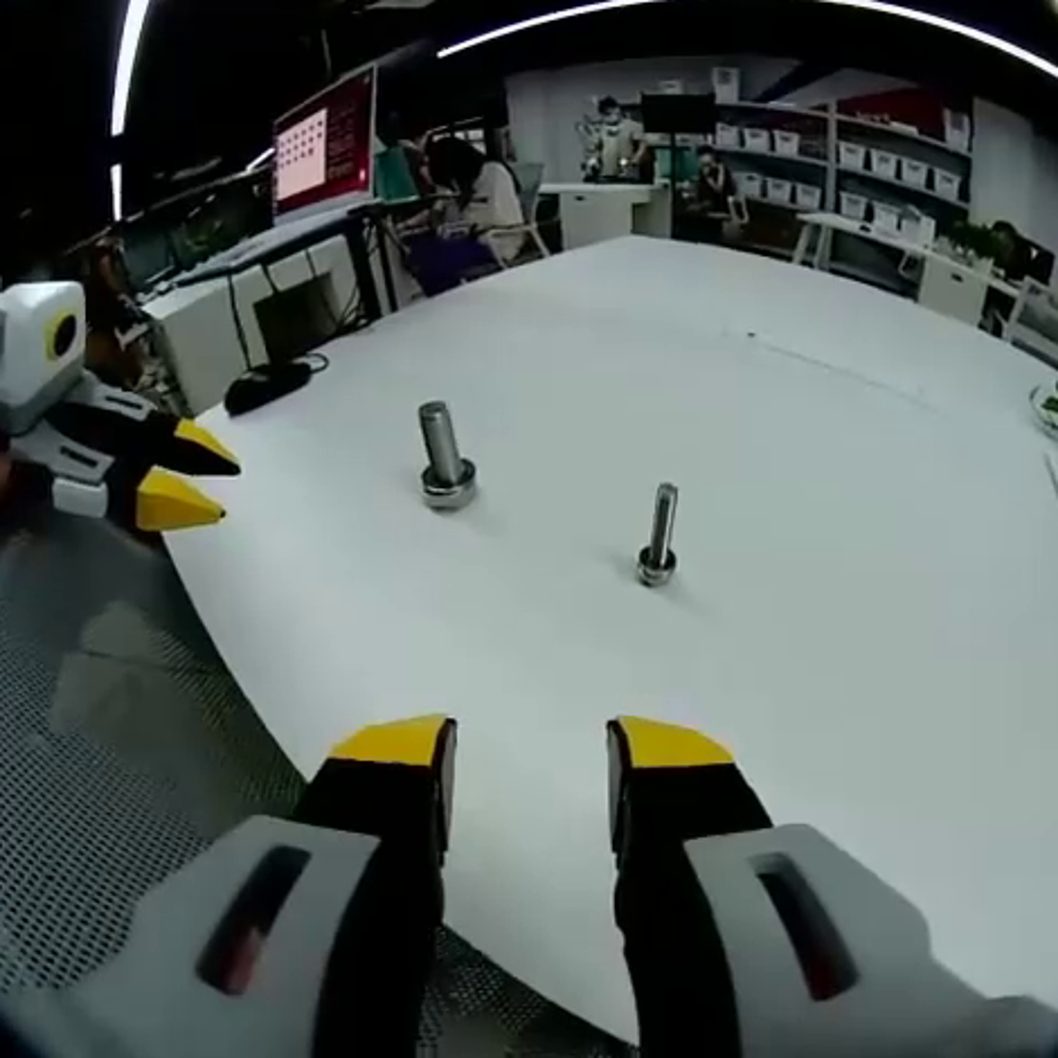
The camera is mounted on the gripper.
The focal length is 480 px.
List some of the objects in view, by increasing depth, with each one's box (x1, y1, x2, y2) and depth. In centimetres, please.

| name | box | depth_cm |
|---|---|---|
| metal bolt | [637, 482, 678, 588] | 23.6 |
| metal bolt | [419, 401, 475, 509] | 29.9 |
| computer monitor | [272, 68, 376, 225] | 60.1 |
| white desk | [540, 182, 671, 250] | 322.6 |

